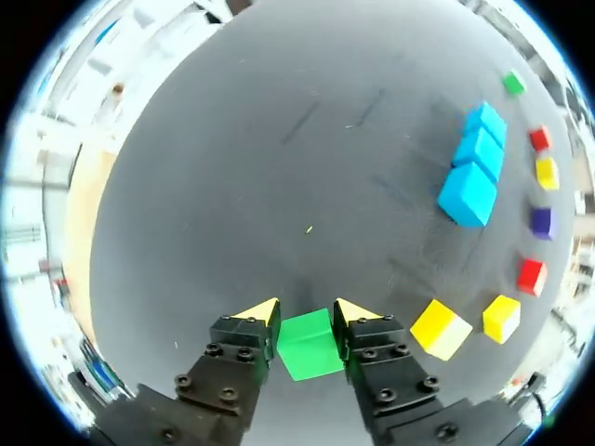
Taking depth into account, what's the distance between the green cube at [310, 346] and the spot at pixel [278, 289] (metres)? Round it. 0.05 m.
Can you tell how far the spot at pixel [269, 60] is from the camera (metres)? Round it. 0.12 m.
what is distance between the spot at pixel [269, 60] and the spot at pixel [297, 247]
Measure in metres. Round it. 0.16 m.
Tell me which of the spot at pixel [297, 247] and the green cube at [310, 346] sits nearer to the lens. The green cube at [310, 346].
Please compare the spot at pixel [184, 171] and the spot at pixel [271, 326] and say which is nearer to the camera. The spot at pixel [271, 326].
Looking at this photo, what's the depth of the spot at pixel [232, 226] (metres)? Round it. 0.13 m.
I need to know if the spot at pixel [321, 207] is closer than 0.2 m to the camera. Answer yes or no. Yes.
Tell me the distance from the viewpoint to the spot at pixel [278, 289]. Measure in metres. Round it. 0.12 m.
